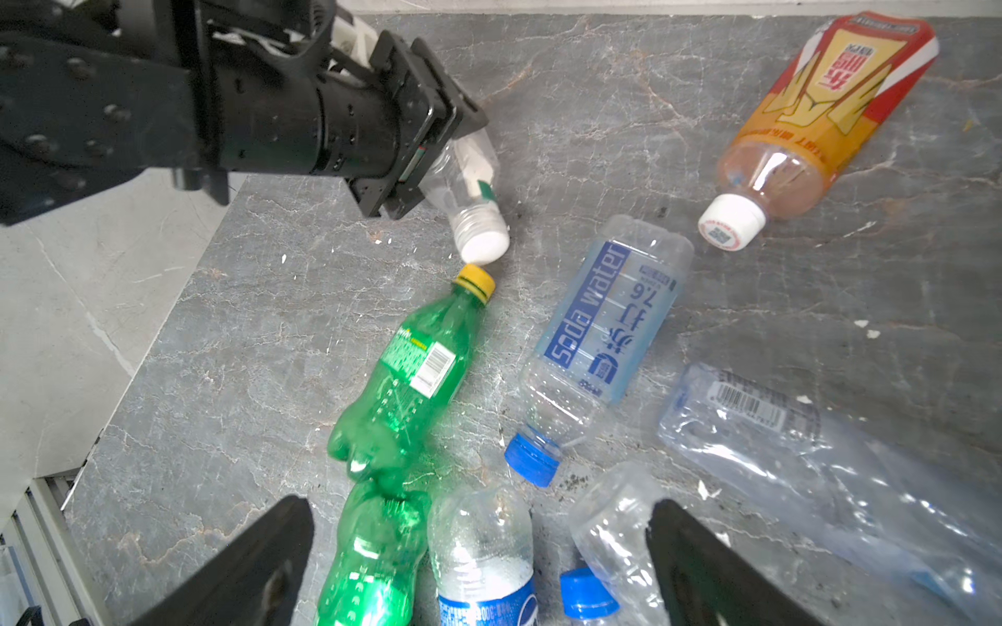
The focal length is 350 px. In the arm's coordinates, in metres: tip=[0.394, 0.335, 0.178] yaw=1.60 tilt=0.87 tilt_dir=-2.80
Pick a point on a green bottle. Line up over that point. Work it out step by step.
Green bottle: at (412, 368)
Going straight down, the gripper lands at: (551, 478)
Gap right in the image ~ -0.083 m
Gap up in the image ~ 0.063 m
Image right, in the arm's axes = (cos(yaw), sin(yaw)) = (cos(1.60), sin(1.60)) = (-0.029, 1.000)
Image up, in the arm's axes = (-sin(yaw), cos(yaw)) = (-1.000, -0.029)
Move = gap right * image right + gap up * image up = -0.083 * (-0.029, 1.000) + 0.063 * (-1.000, -0.029) = (-0.061, -0.085) m
New position = tip + move = (0.394, 0.335) + (-0.061, -0.085) = (0.333, 0.250) m
Distance to move = sqrt((-0.061)**2 + (-0.085)**2) = 0.105 m
Lined up to begin with (within 0.02 m)? 0.105 >= 0.02, so no
